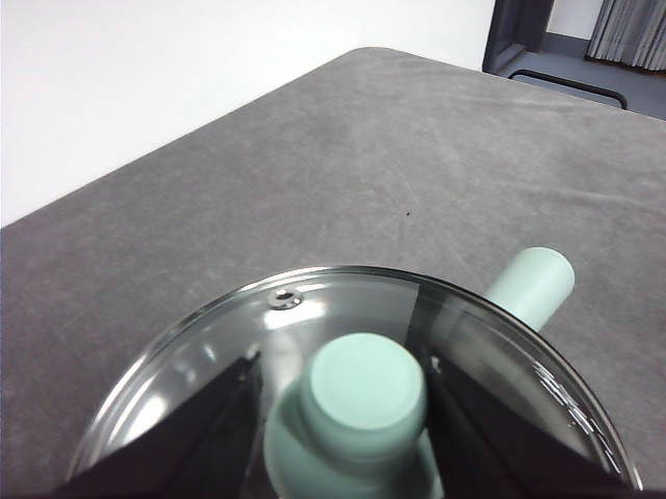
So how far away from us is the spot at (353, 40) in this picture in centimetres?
77.0 centimeters
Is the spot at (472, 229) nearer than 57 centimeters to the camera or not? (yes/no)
yes
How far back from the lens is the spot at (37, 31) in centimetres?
39.3 centimeters
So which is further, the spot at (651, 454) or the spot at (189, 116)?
the spot at (189, 116)
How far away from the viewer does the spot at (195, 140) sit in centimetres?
54.7 centimeters
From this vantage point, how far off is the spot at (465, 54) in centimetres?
119.6 centimeters
